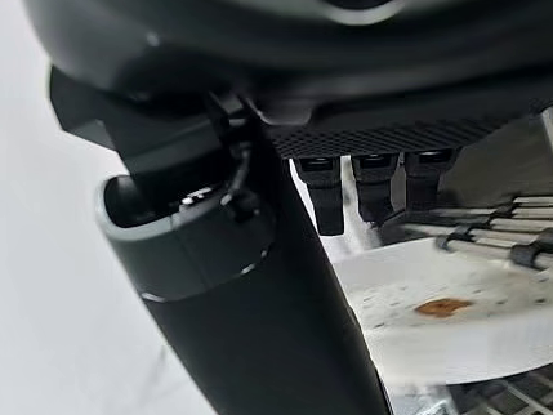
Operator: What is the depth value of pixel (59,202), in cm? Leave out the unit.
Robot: 50.9
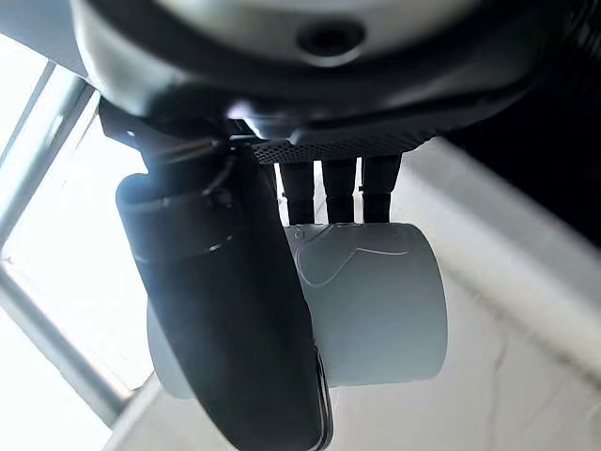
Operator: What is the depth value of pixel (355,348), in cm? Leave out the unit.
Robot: 9.5
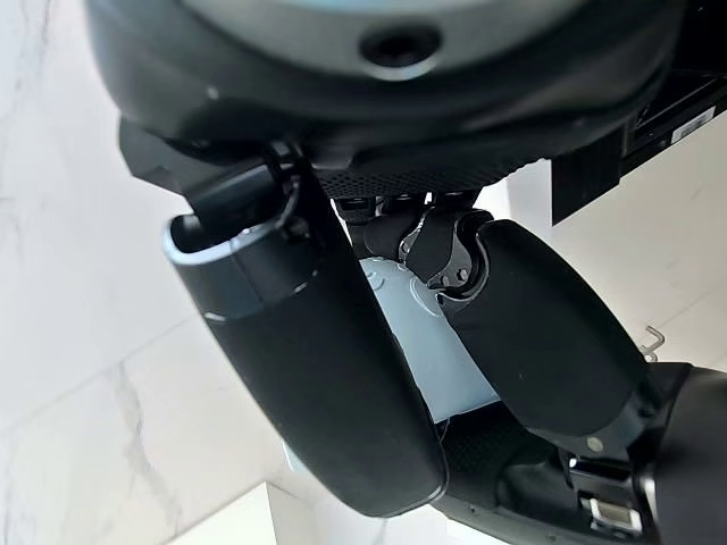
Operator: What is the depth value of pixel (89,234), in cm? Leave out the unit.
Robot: 60.1
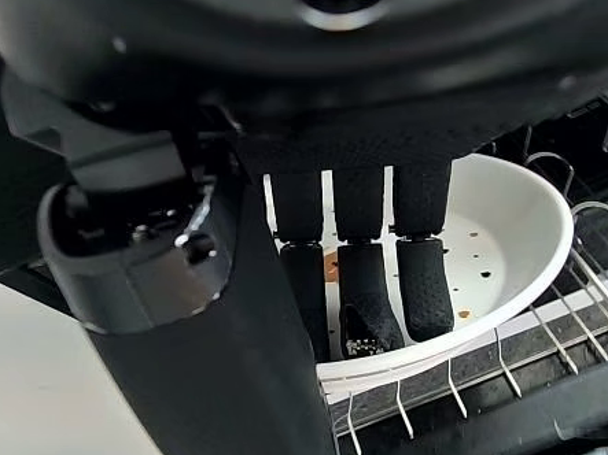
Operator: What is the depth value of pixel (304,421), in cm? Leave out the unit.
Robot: 8.3
